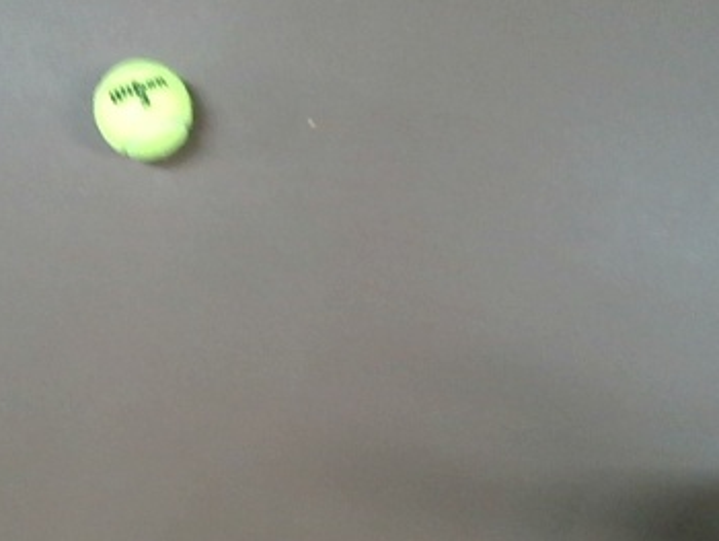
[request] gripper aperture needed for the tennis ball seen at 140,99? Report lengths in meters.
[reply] 0.07 meters
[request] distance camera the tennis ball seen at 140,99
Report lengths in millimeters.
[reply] 546 millimeters
